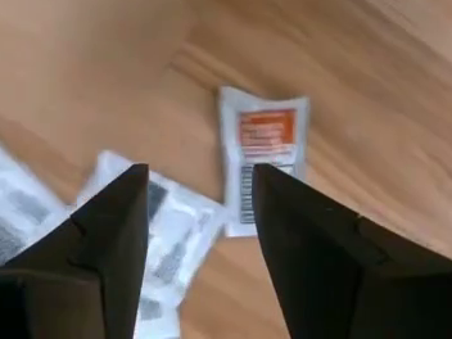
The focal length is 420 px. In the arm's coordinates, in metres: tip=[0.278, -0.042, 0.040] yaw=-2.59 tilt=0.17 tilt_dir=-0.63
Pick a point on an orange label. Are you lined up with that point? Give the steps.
Orange label: at (265, 148)
Going straight down, the gripper lands at: (201, 131)
Error right in the image: about 0.025 m
Error up in the image: about -0.007 m
Image right, in the arm's axes = (cos(yaw), sin(yaw)) = (cos(-2.59), sin(-2.59)) = (-0.852, -0.524)
Image up, in the arm's axes = (-sin(yaw), cos(yaw)) = (0.524, -0.852)
Move = error right * image right + error up * image up = 0.025 * (-0.852, -0.524) + (-0.007) * (0.524, -0.852) = (-0.025, -0.007) m
New position = tip + move = (0.278, -0.042) + (-0.025, -0.007) = (0.253, -0.049) m
Length of the move = sqrt((-0.025)^2 + (-0.007)^2) = 0.026 m
Lined up (within 0.02 m)? 0.026 >= 0.02, so no
